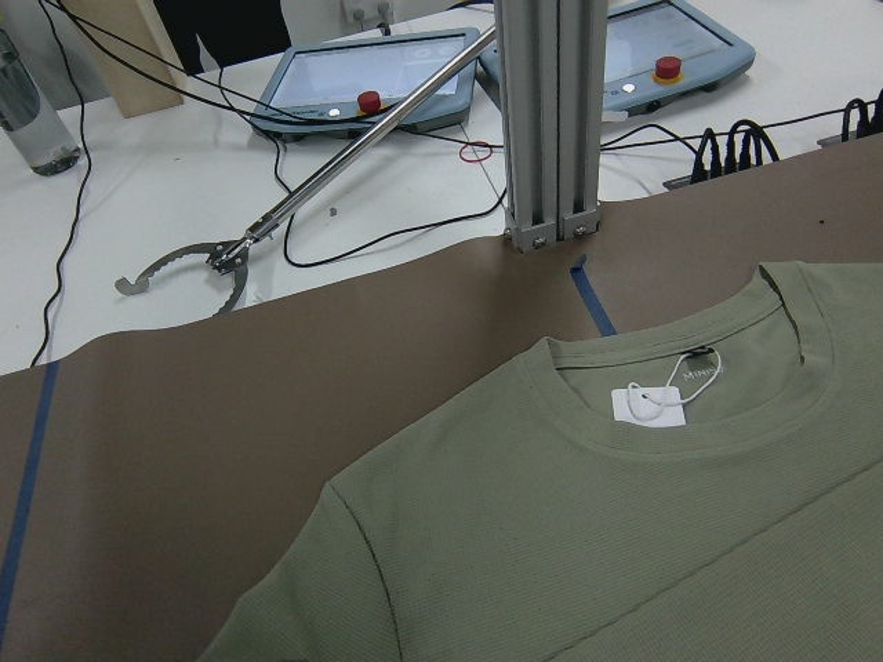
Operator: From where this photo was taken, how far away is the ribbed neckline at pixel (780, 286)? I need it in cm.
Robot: 43.2 cm
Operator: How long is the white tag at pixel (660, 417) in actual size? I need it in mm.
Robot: 41 mm
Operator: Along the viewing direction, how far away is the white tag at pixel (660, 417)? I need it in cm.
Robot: 38.4 cm
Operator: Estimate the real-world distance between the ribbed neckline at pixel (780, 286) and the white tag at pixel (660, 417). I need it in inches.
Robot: 5.4 in
